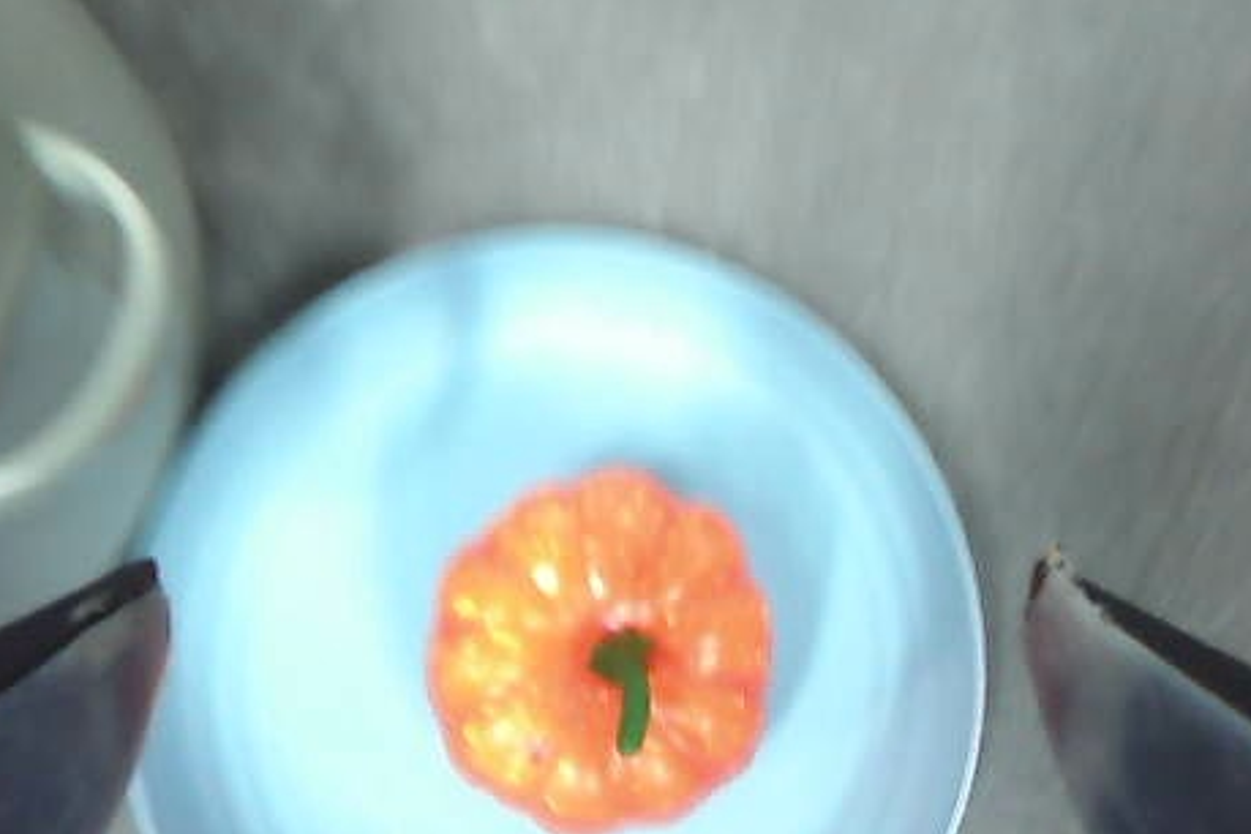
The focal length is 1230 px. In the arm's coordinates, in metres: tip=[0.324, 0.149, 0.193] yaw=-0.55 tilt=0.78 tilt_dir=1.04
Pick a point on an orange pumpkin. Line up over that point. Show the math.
Orange pumpkin: pixel (600, 647)
Spot straight below the gripper: (604, 728)
Error right in the image ≈ -0.001 m
Error up in the image ≈ 0.016 m
Image right, in the arm's axes = (cos(yaw), sin(yaw)) = (cos(-0.55), sin(-0.55)) = (0.853, -0.523)
Image up, in the arm's axes = (-sin(yaw), cos(yaw)) = (0.523, 0.853)
Move = error right × image right + error up × image up = -0.001 × (0.853, -0.523) + 0.016 × (0.523, 0.853) = (0.008, 0.014) m
New position = tip + move = (0.324, 0.149) + (0.008, 0.014) = (0.332, 0.163) m
Length of the move = √(0.008² + 0.014²) = 0.016 m
Lined up before the move (within 0.02 m)? 0.016 < 0.02, so yes
